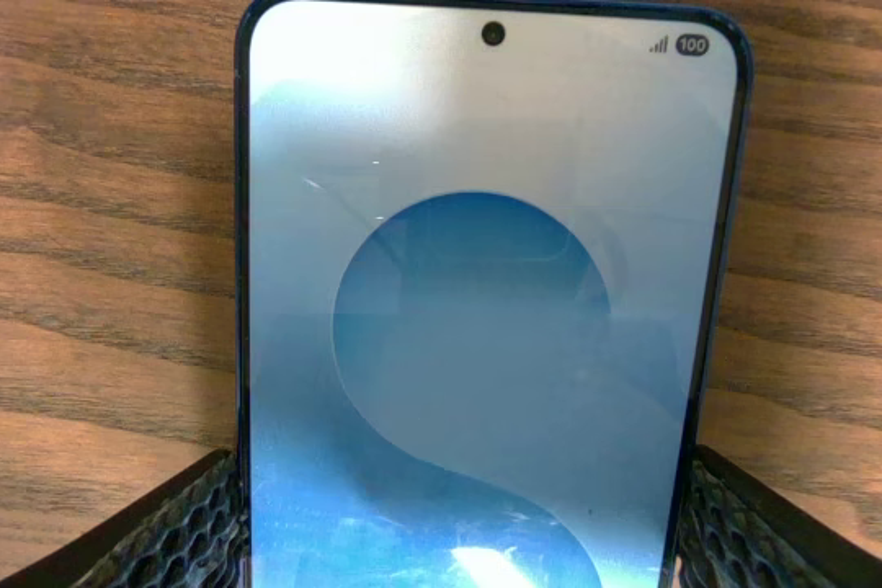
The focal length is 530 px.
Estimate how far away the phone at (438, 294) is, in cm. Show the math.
Actual size ~ 7.2 cm
Endpoints: (239, 294), (717, 294)
Size in the image = 717 - 239 = 478 px
Distance from the camera = focal length * actual size / size in the image = 530 * 7.2 / 478 = 8.0 cm
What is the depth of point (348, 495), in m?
0.087
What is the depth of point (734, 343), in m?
0.091
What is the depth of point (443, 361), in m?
0.083
